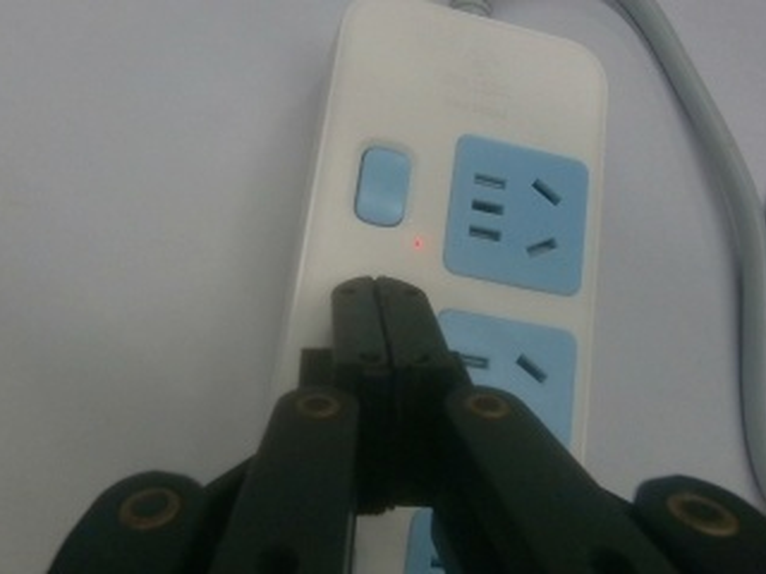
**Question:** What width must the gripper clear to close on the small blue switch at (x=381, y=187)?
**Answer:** 11 mm.

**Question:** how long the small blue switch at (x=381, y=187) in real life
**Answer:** 18 mm.

